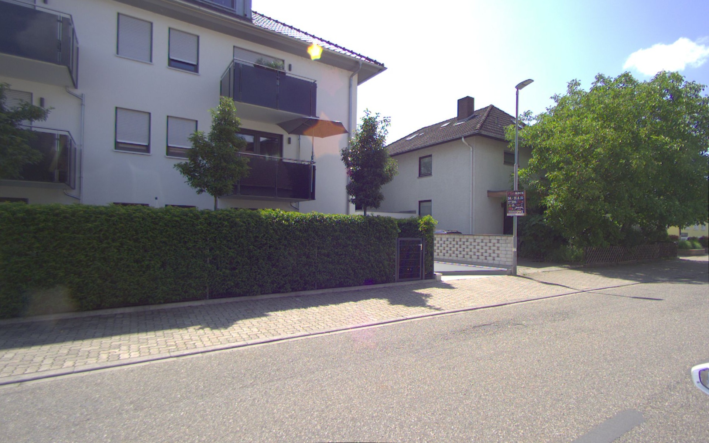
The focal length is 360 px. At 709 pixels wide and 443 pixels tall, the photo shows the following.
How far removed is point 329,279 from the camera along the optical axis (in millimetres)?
9218

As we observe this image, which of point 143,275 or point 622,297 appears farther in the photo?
point 622,297

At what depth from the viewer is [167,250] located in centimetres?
718

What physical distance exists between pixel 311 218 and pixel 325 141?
6.72 meters

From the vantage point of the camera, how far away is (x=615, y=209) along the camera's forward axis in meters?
15.7

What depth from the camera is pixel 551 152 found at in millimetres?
17142

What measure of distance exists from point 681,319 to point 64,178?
13256mm

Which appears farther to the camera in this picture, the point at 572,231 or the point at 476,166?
the point at 476,166

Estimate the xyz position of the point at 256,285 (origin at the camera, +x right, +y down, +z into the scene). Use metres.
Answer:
(-2.25, 1.30, 8.07)

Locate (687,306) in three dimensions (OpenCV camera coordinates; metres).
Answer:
(6.57, 1.58, 7.22)

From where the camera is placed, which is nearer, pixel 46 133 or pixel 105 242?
pixel 105 242

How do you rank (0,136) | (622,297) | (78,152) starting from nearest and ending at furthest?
(0,136) → (622,297) → (78,152)

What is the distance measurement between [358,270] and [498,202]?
14.3m

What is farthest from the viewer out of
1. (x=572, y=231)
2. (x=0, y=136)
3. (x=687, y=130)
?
(x=687, y=130)

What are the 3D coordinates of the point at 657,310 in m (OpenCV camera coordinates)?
(5.67, 1.57, 6.88)

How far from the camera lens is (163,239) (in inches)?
282

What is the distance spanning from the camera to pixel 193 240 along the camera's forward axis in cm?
746

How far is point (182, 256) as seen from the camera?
7370mm

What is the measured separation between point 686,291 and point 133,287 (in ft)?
41.3

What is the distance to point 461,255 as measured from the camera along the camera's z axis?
589 inches

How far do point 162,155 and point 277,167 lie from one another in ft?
11.9

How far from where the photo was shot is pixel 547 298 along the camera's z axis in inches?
339

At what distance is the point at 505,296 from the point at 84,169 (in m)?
12.0
